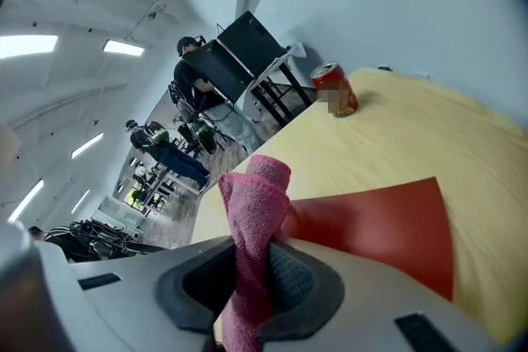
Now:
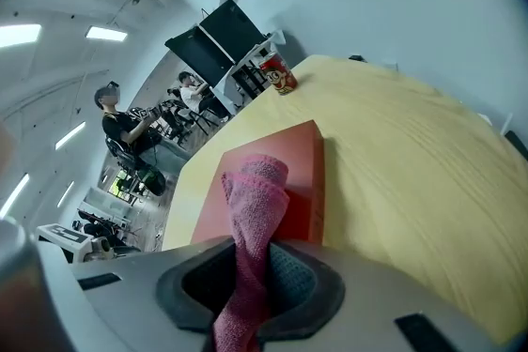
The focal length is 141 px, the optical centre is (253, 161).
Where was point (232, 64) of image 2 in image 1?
[252, 78]
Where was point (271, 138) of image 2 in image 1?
[368, 198]
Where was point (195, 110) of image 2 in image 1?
[212, 125]
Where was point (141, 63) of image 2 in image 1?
[158, 78]
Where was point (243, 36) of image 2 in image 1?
[262, 49]
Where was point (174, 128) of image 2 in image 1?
[190, 142]
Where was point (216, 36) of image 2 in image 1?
[234, 49]
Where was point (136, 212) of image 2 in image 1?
[150, 224]
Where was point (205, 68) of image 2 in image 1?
[224, 83]
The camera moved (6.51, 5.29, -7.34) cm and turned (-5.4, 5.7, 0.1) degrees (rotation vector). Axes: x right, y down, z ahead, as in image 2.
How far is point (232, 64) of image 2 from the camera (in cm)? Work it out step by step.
In image 1: (252, 78)
Lens distortion: too large to triangulate
Depth by eye ≈ 113.3 cm
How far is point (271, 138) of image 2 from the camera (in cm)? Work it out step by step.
In image 1: (368, 198)
Lens distortion: too large to triangulate
Depth by eye ≈ 18.6 cm
